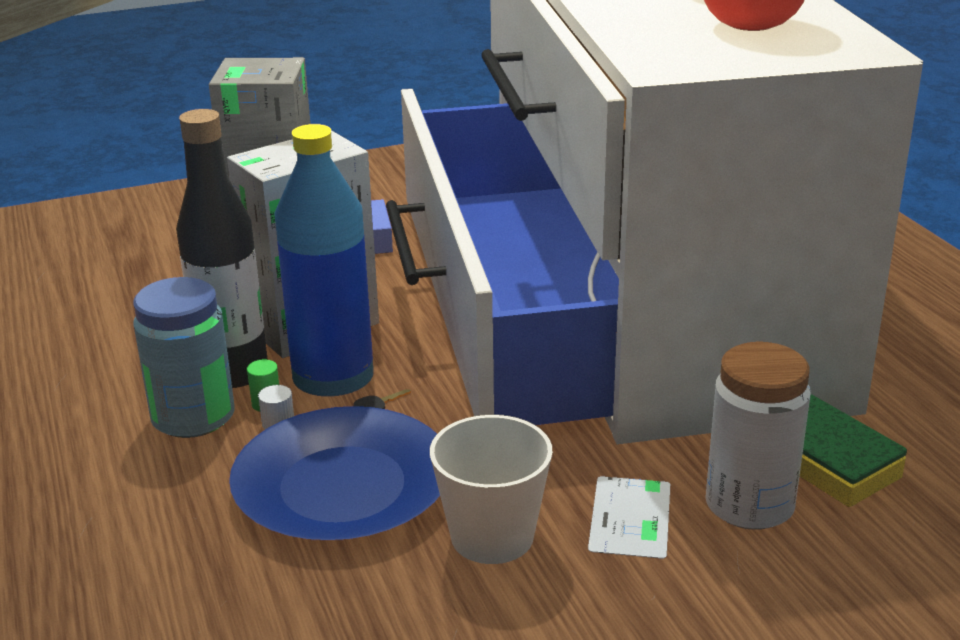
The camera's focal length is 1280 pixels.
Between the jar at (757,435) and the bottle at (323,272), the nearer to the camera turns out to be the jar.
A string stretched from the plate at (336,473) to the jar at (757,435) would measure 315 mm.
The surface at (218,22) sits 5082 mm from the camera.
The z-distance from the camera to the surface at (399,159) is 1494 mm.
